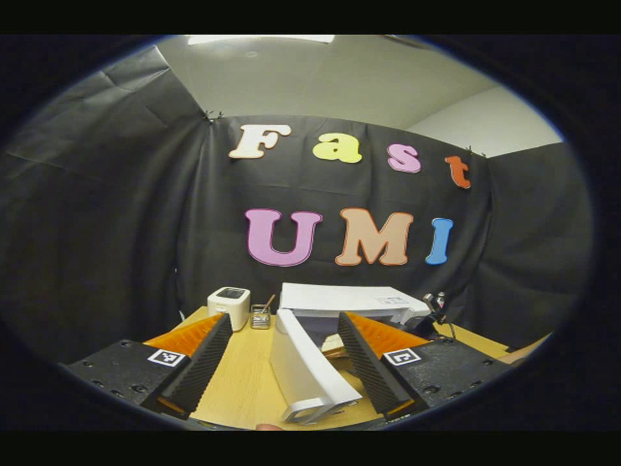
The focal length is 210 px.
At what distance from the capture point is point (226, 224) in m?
0.801

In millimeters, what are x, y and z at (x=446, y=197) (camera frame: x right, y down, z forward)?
(688, -203, 860)

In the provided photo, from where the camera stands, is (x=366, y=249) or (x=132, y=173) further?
(x=366, y=249)

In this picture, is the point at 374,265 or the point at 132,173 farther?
the point at 374,265

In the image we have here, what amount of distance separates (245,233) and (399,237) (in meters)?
0.662

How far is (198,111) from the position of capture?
2.332 ft

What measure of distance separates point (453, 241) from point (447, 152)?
554 millimetres

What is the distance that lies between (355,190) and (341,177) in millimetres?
86

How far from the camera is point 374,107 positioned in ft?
3.571

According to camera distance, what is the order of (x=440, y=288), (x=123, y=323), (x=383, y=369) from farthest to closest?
(x=440, y=288), (x=123, y=323), (x=383, y=369)

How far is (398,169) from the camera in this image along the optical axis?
85.6 centimetres

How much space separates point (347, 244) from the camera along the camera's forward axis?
0.839m

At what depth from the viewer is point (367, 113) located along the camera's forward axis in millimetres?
1148

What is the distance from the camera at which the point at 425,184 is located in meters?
0.860

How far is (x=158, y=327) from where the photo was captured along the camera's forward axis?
613mm

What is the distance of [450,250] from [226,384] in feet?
3.343

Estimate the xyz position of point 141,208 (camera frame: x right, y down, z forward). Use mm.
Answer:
(-591, -109, 545)

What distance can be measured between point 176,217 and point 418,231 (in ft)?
3.505

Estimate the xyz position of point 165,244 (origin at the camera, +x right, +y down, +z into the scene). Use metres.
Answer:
(-0.586, 0.048, 0.684)

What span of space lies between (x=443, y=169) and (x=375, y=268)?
684mm

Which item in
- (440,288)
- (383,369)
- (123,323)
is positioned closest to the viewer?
(383,369)

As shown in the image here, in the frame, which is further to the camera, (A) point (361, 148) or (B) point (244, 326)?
(A) point (361, 148)

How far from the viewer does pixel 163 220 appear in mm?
666
